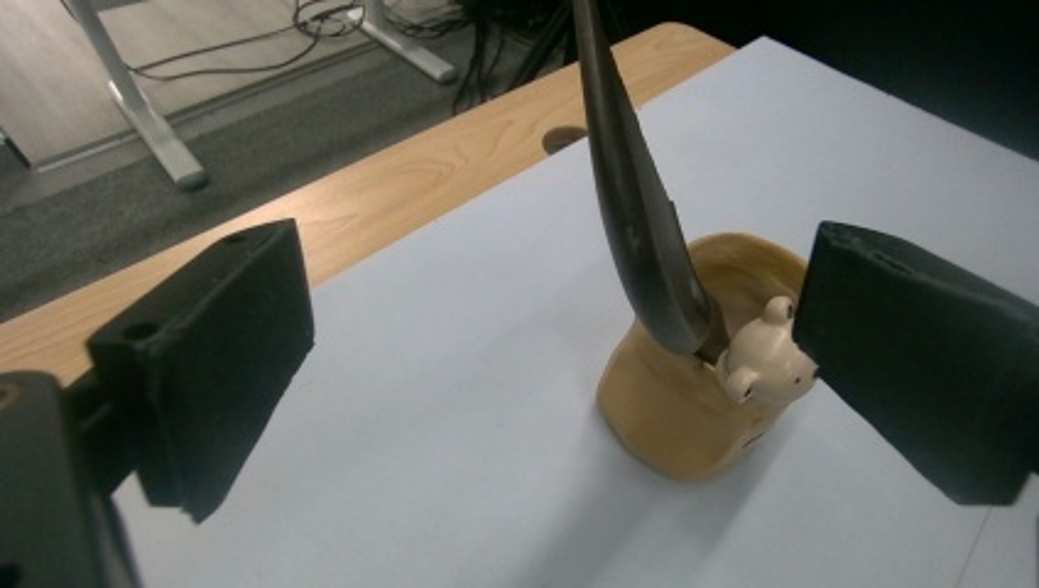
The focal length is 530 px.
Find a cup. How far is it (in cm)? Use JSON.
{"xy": [687, 405], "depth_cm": 19.6}
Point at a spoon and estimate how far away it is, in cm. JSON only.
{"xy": [638, 233], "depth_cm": 7.2}
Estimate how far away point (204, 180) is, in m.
1.259
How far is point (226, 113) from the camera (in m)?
1.428
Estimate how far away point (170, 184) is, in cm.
125.4
